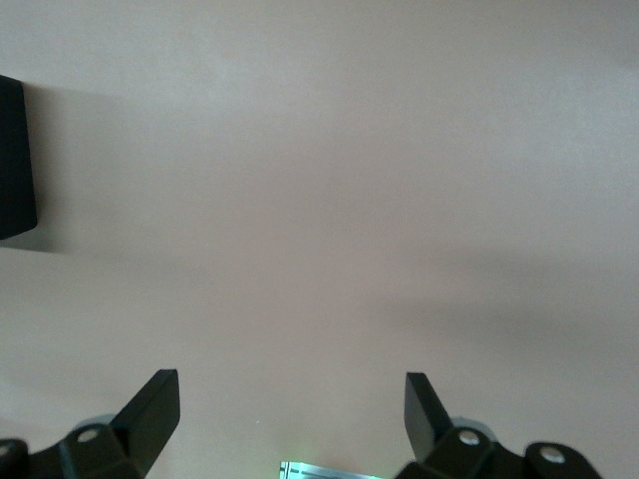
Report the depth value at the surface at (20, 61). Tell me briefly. Roughly 55.5 centimeters.
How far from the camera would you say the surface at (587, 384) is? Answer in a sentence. It's about 59.6 centimeters away.
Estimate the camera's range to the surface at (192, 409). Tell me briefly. Somewhere near 67.3 centimeters.
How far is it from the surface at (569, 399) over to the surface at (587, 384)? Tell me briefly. About 3.6 centimeters, straight-line.
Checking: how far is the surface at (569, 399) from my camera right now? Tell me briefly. 60.4 centimeters.
